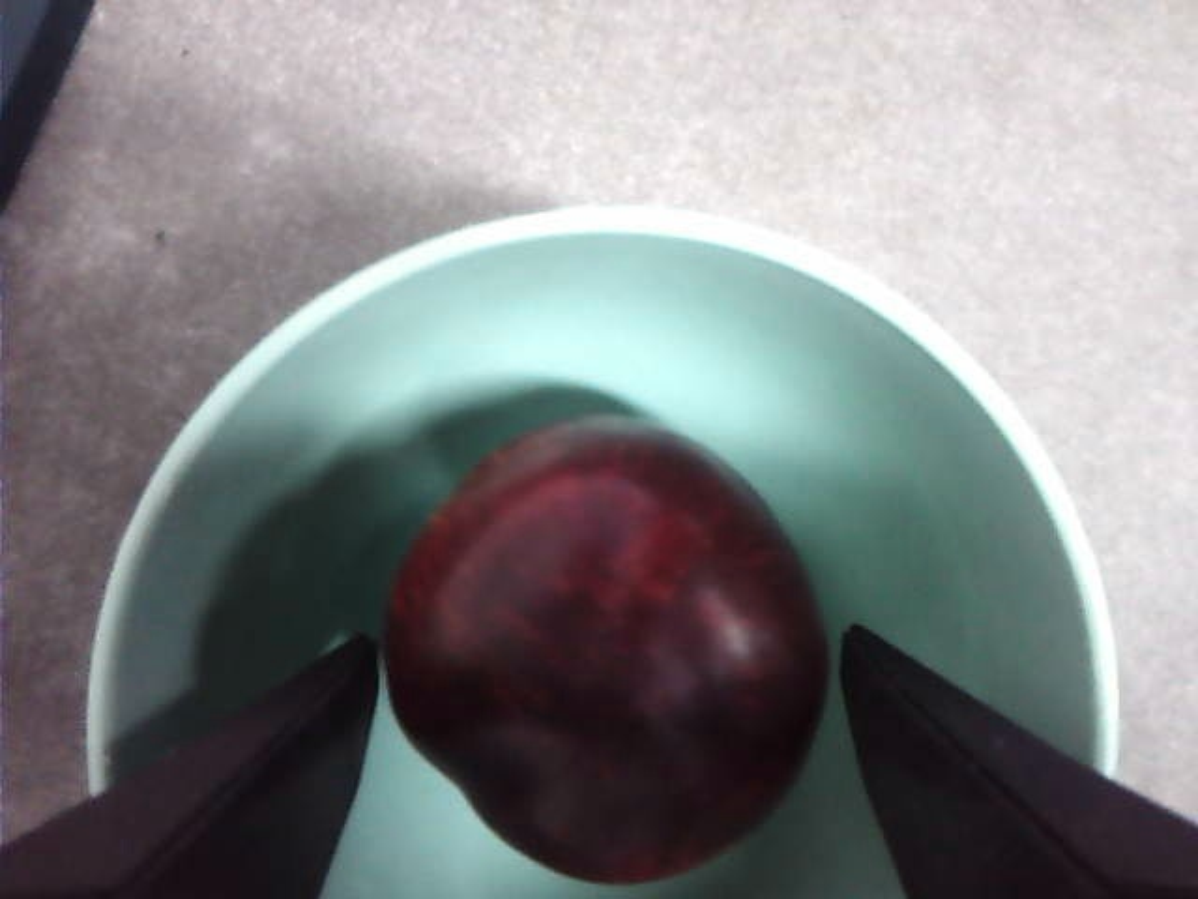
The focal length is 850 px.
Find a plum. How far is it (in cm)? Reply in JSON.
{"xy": [609, 647], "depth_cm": 9.7}
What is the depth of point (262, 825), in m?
0.091
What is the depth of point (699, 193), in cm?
16.3
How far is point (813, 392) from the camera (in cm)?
13.8
